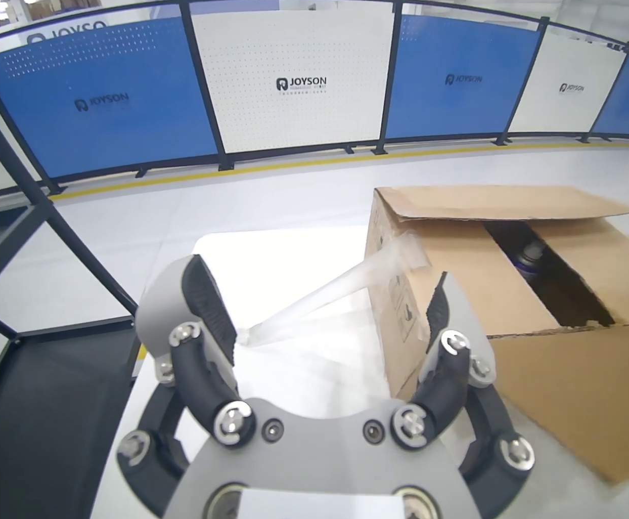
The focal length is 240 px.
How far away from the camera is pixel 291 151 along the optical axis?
223.0 centimetres

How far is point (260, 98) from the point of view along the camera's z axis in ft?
6.252

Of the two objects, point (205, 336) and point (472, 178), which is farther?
point (472, 178)

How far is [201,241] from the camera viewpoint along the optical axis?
20.33 inches

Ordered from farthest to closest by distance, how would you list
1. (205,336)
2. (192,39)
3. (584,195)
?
(192,39) > (584,195) > (205,336)

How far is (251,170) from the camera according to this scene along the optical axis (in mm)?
2142

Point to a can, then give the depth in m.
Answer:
[529,254], 0.311 m

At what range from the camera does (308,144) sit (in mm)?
2206

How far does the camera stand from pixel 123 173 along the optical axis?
2.122 meters

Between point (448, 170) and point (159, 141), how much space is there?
8.114 ft

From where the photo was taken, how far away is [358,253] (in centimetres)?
47.7

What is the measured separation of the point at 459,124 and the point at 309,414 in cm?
289.7

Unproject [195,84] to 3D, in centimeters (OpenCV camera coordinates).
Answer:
(-88.6, -129.9, 176.5)

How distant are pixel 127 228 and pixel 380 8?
234.6 centimetres

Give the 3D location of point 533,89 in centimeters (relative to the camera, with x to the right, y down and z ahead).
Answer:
(213.5, -167.1, 210.2)

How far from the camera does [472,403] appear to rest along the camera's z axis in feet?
0.252

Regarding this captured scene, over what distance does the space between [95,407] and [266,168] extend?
2.029m

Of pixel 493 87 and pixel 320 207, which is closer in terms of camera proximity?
pixel 320 207
